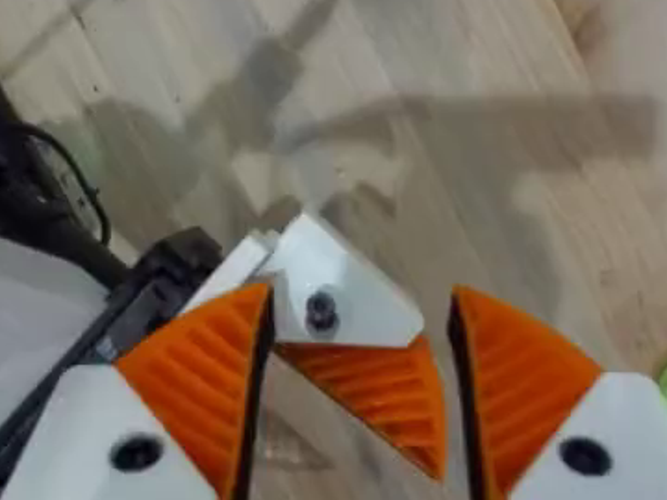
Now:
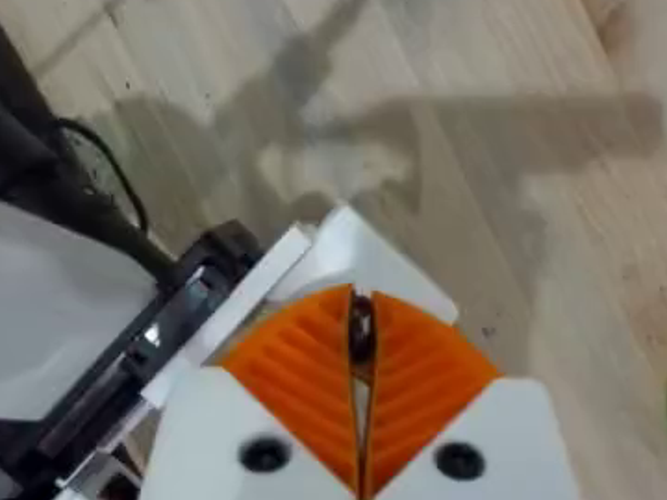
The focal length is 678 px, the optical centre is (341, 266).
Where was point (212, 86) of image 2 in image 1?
[182, 89]
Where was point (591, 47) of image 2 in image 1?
[566, 49]
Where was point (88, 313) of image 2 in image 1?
[30, 328]
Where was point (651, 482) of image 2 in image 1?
hidden
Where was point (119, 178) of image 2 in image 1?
[80, 185]
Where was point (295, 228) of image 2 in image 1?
[250, 236]
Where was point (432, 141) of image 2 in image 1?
[406, 145]
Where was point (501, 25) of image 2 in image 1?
[474, 26]
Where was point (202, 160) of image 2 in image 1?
[173, 164]
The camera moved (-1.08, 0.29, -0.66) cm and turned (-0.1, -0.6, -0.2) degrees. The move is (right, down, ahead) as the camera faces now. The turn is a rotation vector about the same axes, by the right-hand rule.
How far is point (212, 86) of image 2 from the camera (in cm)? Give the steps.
Same point in image 1: (182, 89)
Lens distortion: small
With the camera's turn undone = (182, 89) rotated by (0.1, 0.6, 0.2) degrees = (190, 88)
Disparity in x = 190 − 212 = -22 px
Pixels from centre = 190 − 341 = -151 px
Depth = (focal length × move right − pixels from centre × move ahead) ÷ disparity = (678 × (-1.08) − (-151) × (-0.66)) ÷ (-22) = (-732.24 − 99.66) ÷ (-22) = -831.9 ÷ (-22) = 37.8 cm
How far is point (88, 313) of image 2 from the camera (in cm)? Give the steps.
Same point in image 1: (30, 328)
Lens distortion: small
With the camera's turn undone = (30, 328) rotated by (0.1, 0.6, 0.2) degrees = (38, 325)
Disparity in x = 38 − 88 = -50 px
Pixels from centre = 38 − 341 = -303 px
Depth = (focal length × move right − pixels from centre × move ahead) ÷ disparity = (678 × (-1.08) − (-303) × (-0.66)) ÷ (-50) = (-732.24 − 199.98) ÷ (-50) = -932.22 ÷ (-50) = 18.6 cm
